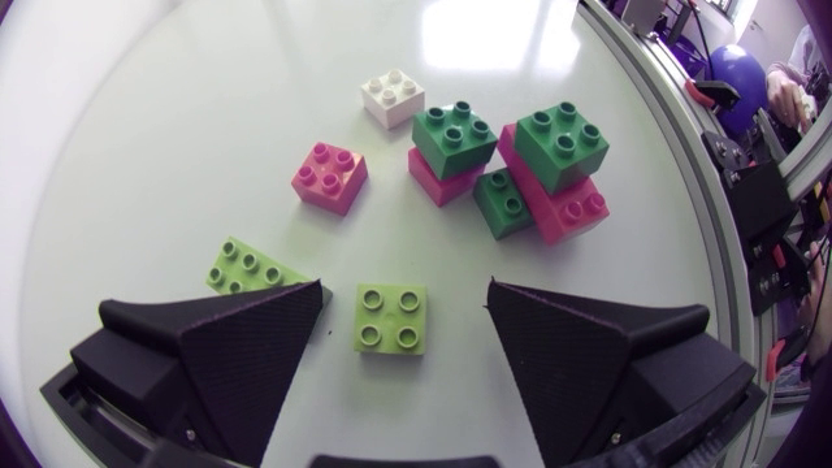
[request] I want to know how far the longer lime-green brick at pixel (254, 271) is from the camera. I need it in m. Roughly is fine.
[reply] 0.13
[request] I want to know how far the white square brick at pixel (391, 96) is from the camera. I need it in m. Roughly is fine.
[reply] 0.17
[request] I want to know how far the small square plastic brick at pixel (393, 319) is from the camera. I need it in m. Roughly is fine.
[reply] 0.12
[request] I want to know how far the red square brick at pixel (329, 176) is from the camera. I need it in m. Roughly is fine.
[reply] 0.15
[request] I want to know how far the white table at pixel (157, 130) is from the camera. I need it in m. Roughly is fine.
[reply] 0.21
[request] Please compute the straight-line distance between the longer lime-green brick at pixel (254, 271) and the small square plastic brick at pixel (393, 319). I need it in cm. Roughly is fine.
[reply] 7
